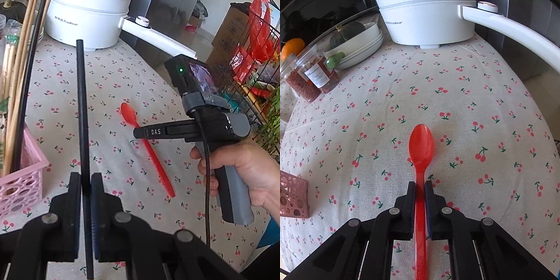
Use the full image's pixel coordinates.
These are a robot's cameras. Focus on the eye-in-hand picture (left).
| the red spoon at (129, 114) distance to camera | 36 centimetres |
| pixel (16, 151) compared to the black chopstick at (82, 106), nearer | the black chopstick at (82, 106) |
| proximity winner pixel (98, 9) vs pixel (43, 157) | pixel (43, 157) |
